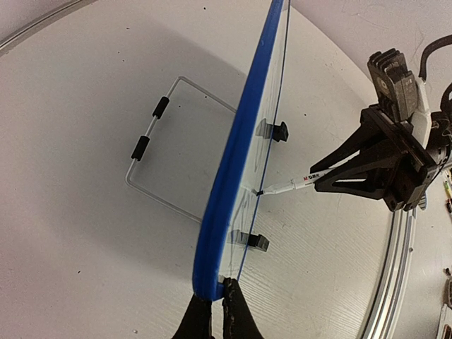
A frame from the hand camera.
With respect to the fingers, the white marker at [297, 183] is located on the right.
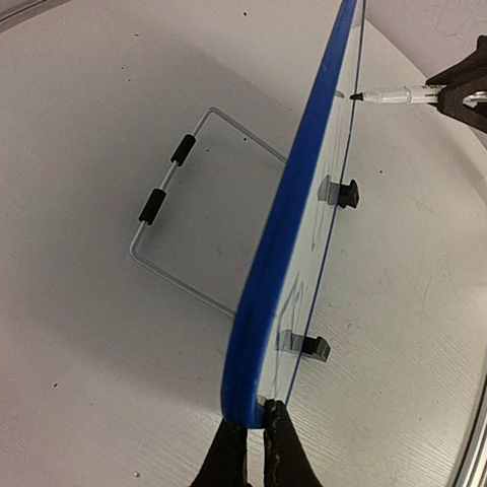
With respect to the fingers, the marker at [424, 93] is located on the right.
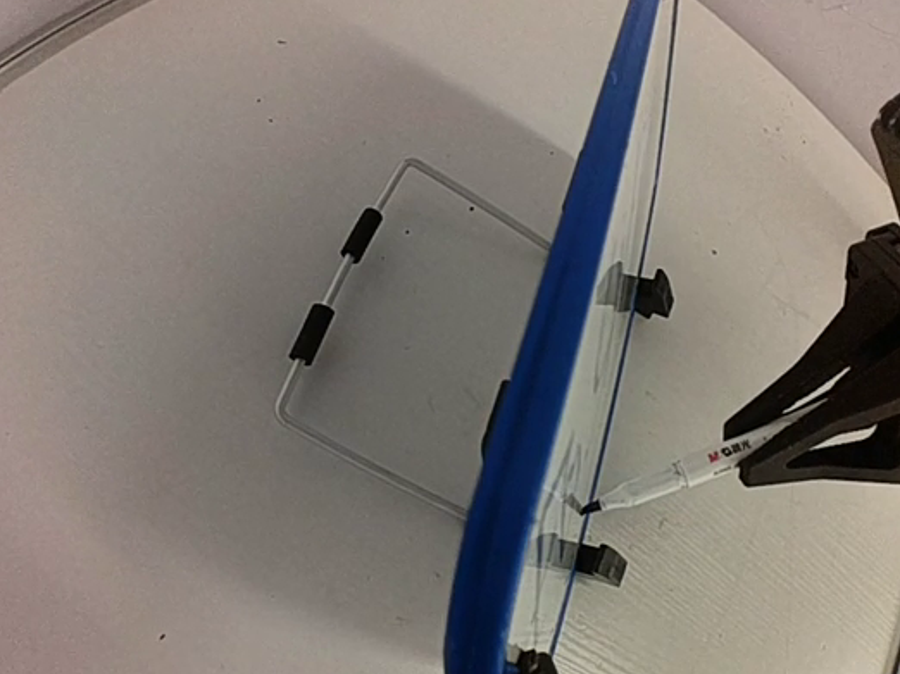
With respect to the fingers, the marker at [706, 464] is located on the right.
